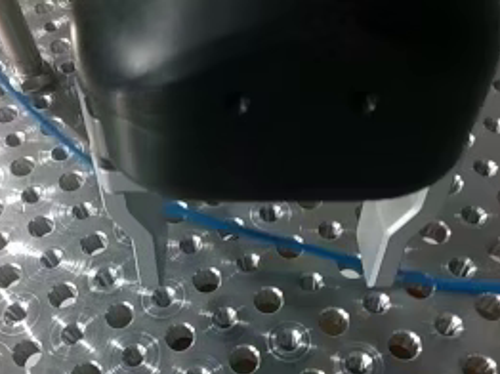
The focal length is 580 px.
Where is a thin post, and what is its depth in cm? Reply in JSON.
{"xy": [10, 39], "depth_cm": 21.0}
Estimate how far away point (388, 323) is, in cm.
16.6
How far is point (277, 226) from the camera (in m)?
0.187
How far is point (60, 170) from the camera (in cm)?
20.7
